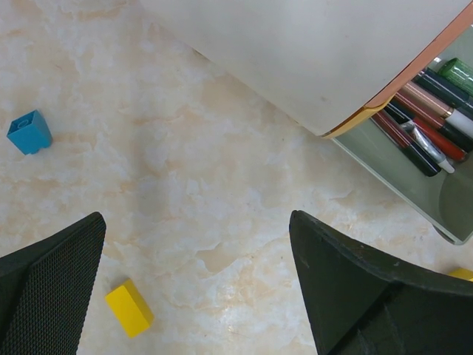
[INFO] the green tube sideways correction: 24.8 centimetres to the right
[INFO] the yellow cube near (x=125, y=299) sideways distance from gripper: 7.2 centimetres to the left
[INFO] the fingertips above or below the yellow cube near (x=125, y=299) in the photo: above
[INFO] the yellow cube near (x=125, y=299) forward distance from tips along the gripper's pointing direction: 3.1 centimetres
